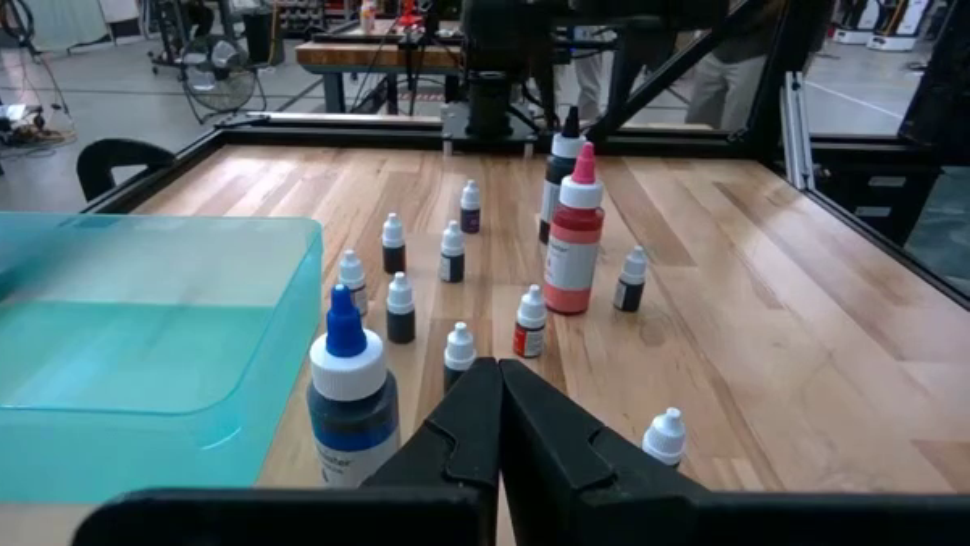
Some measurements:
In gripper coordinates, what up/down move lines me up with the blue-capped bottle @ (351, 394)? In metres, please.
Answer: 0.040 m down
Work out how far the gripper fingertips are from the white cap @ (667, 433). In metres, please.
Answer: 0.156 m
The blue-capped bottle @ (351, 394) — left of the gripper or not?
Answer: Yes
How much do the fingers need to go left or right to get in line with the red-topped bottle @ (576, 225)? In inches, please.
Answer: 2.7 in to the right
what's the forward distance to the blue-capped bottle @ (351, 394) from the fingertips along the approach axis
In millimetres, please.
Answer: 64 mm
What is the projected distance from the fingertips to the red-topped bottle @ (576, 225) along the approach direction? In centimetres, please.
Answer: 24.5 cm
